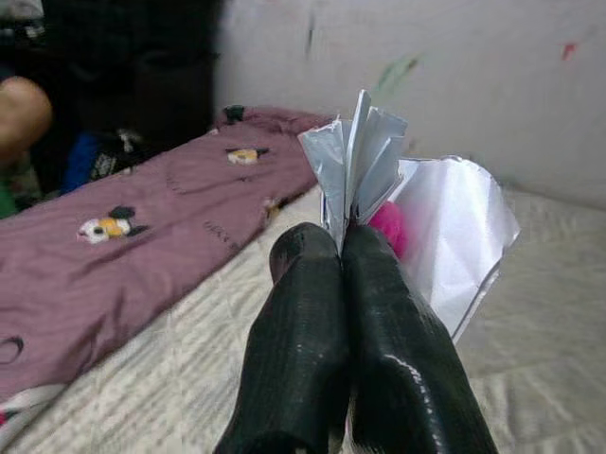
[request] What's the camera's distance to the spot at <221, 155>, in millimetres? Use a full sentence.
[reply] The range from the camera to the spot at <221, 155> is 1117 millimetres.
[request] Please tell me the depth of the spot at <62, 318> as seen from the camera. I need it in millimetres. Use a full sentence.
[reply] From the viewpoint of this photo, the spot at <62, 318> is 552 millimetres away.
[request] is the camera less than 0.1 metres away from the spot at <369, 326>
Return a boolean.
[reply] True
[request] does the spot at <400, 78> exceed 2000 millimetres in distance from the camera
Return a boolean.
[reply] False
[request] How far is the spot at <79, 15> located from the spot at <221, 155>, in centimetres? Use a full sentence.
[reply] The distance of the spot at <79, 15> from the spot at <221, 155> is about 52.5 centimetres.
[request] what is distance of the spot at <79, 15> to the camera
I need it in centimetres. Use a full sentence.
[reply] The spot at <79, 15> appears at a camera distance of 103.8 centimetres.
